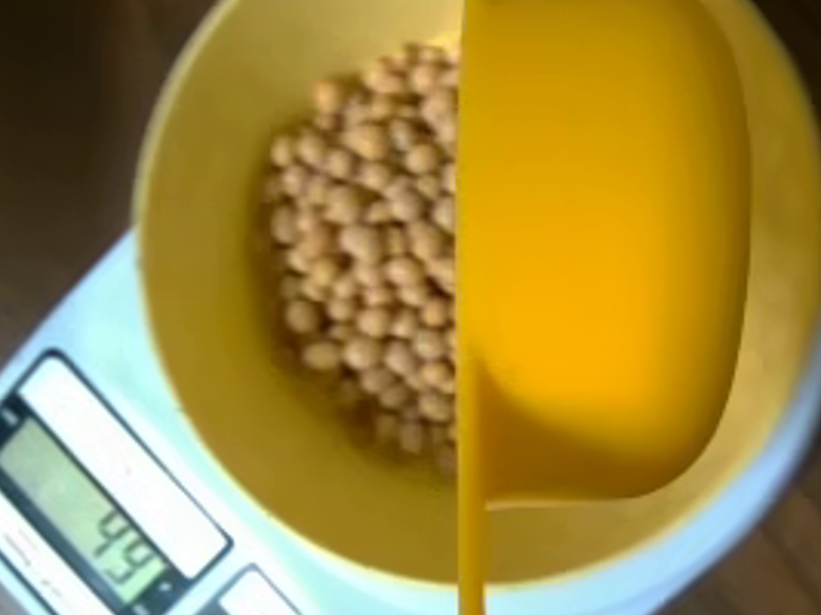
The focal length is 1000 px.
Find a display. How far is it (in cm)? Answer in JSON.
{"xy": [32, 459], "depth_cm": 25.5}
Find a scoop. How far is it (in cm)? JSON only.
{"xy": [601, 195], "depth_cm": 10.0}
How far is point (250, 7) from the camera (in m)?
0.17
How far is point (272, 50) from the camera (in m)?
0.18
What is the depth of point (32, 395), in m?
0.25
